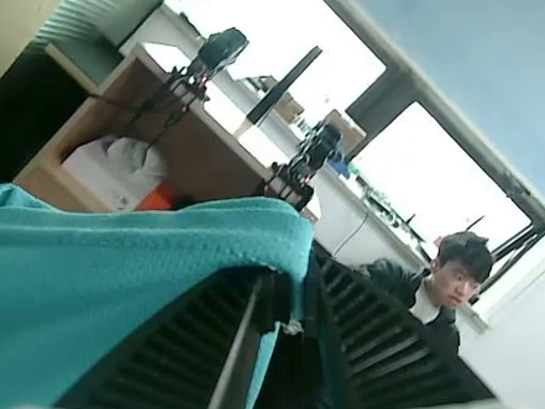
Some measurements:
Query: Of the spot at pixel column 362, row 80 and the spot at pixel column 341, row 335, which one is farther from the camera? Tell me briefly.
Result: The farther one is the spot at pixel column 362, row 80.
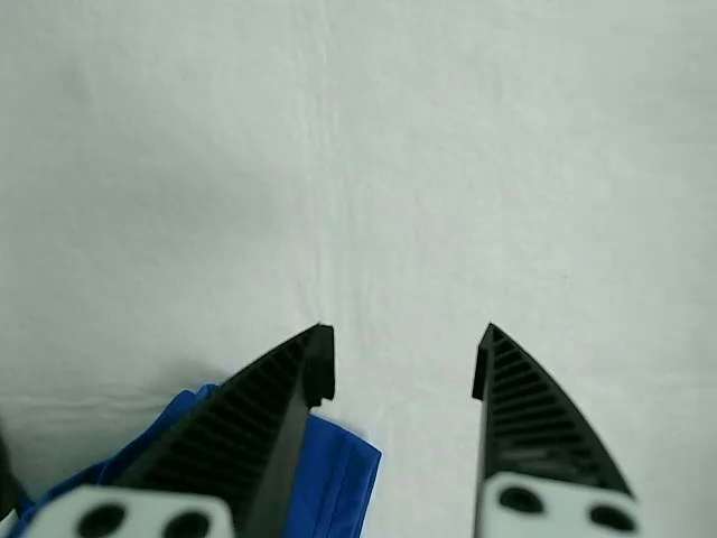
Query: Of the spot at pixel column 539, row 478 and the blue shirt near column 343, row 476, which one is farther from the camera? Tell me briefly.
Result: The farther one is the blue shirt near column 343, row 476.
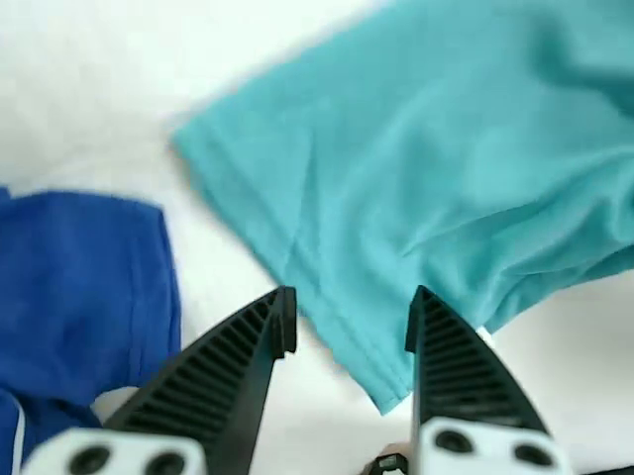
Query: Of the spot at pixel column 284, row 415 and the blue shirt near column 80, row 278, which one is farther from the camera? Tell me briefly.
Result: The farther one is the spot at pixel column 284, row 415.
